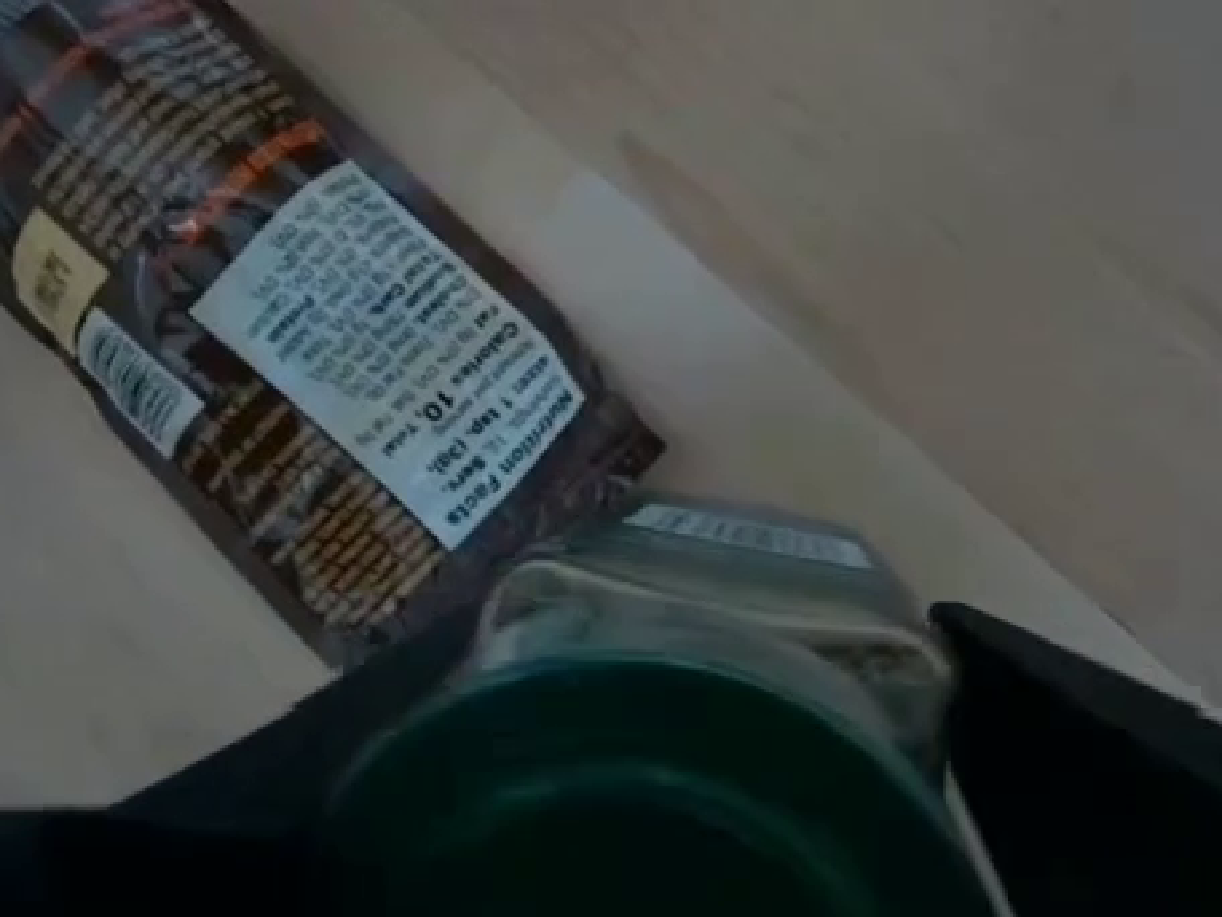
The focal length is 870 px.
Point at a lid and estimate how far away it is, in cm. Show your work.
Pixel: (617, 808)
Edge pixels: (330, 808), (941, 808)
Size in the image = 941 - 330 = 611 px
Real size ~ 4.2 cm
Distance = focal length * real size / size in the image = 870 * 4.2 / 611 = 6.0 cm
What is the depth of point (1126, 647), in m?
0.15
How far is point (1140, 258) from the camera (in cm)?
14.1
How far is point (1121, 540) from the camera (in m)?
0.14
